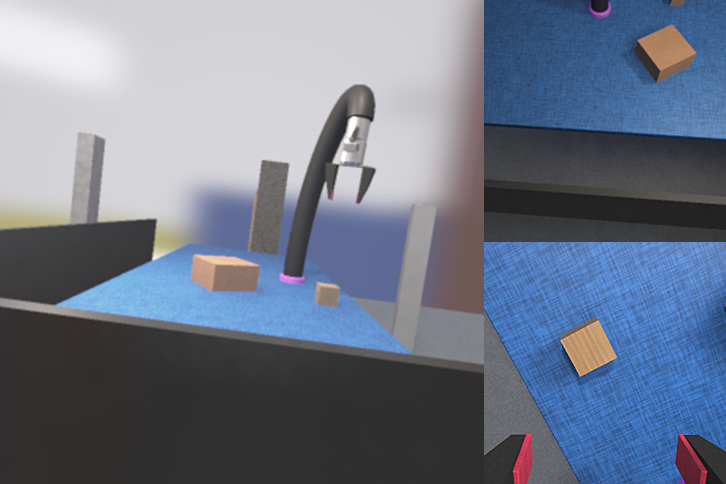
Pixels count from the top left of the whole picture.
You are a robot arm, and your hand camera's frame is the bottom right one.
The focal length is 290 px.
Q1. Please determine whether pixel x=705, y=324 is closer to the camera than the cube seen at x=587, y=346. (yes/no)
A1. no

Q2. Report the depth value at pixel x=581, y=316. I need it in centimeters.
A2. Pixel x=581, y=316 sits about 40.9cm away.

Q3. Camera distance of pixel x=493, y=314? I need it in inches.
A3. 15.5in, roughly.

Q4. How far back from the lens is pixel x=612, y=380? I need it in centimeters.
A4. That's 43.6cm.

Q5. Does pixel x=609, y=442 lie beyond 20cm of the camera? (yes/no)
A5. yes

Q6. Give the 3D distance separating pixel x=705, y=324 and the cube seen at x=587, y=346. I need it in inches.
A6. ~7.2in

